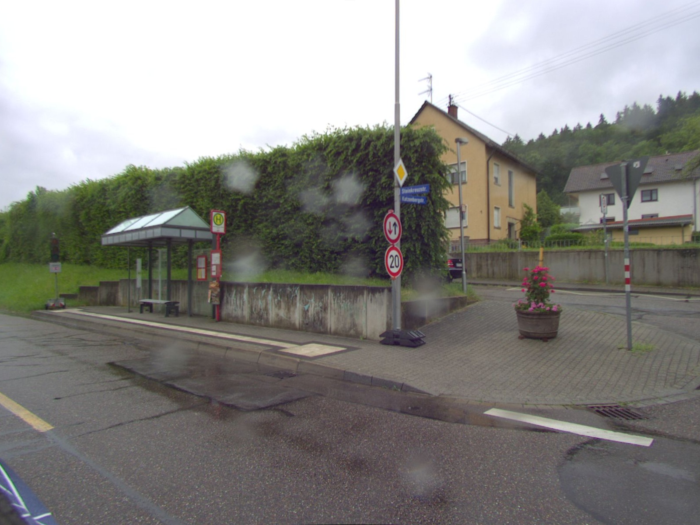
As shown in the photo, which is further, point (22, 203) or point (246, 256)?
point (22, 203)

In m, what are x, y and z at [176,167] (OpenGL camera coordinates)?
(-7.00, 3.72, -17.68)

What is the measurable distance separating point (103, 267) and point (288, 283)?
15686mm

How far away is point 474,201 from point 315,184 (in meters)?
16.9

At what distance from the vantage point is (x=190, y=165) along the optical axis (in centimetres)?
1675

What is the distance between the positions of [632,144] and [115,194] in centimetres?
2043

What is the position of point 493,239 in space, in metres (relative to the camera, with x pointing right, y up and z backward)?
(9.01, 1.43, -27.27)

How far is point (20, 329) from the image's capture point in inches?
484

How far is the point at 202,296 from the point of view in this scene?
13.7m

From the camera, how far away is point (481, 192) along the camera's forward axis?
26.6m

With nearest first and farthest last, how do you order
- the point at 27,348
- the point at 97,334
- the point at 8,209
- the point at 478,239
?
the point at 27,348
the point at 97,334
the point at 478,239
the point at 8,209

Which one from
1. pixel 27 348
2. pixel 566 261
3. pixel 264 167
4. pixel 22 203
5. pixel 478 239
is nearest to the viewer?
pixel 27 348

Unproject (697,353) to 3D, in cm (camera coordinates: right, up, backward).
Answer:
(495, -126, -619)

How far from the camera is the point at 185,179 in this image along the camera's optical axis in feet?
55.7

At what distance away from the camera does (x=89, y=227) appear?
73.5 ft

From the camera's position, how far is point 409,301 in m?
8.82

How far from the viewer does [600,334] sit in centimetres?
777

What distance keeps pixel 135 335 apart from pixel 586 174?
5931 cm

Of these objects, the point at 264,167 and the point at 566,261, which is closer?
the point at 264,167

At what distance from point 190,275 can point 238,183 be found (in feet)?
14.2

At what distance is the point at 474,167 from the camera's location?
27.0 m

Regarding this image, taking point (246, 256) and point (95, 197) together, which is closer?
point (246, 256)

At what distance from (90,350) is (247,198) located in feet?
23.1
